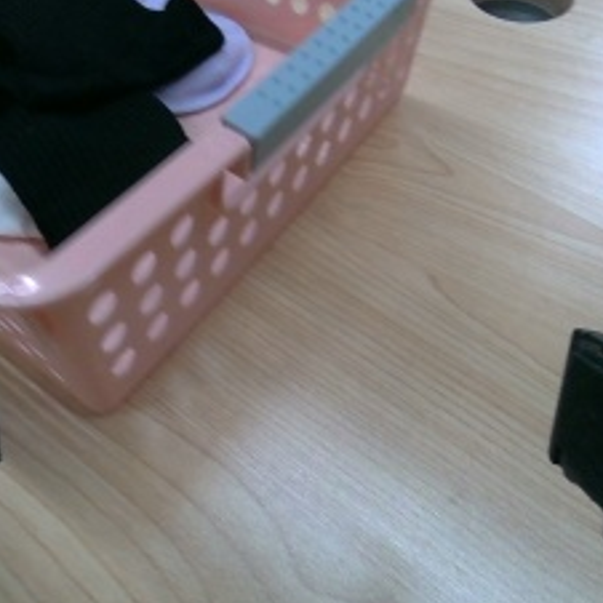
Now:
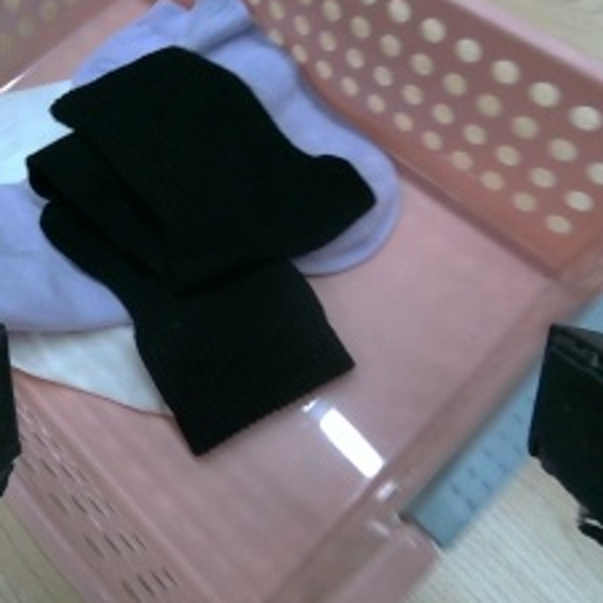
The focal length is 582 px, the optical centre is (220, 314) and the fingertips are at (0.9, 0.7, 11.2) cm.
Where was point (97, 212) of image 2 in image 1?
out of view
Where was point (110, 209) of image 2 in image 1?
out of view
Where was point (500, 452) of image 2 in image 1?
[303, 64]
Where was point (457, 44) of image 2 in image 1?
out of view
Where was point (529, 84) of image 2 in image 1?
out of view
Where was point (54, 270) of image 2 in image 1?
out of view
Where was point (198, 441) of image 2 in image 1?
[55, 234]
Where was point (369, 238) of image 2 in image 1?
[225, 80]
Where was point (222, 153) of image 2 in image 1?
[75, 7]
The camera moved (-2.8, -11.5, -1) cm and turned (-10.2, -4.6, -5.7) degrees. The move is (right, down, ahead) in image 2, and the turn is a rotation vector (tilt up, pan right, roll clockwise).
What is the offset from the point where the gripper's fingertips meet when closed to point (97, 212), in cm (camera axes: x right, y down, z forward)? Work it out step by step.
Same point in image 1: out of view, so can't triangulate
Depth ≈ 23.4 cm
Right of the camera = (x − centre x) × depth / focal length = (97 − 220) × 23.4 / 582 = -4.9 cm
Down from the camera = (y − centre y) × depth / focal length = (212 − 314) × 23.4 / 582 = -4.1 cm
From the fingertips = (right, down, depth) − fingertips = (-4.9, -4.1, 23.4) − (0.9, 0.7, 11.2) = (-5.8, -4.8, 12.2) cm
Is that point where the fingertips would close? no
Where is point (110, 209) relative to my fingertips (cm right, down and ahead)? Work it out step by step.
Same point in image 1: out of view, so can't triangulate
Depth ≈ 23.5 cm
Right of the camera = (x − centre x) × depth / focal length = (110 − 220) × 23.5 / 582 = -4.4 cm
Down from the camera = (y − centre y) × depth / focal length = (209 − 314) × 23.5 / 582 = -4.2 cm
From the fingertips = (right, down, depth) − fingertips = (-4.4, -4.2, 23.5) − (0.9, 0.7, 11.2) = (-5.3, -4.9, 12.3) cm
Is that point where the fingertips would close? no
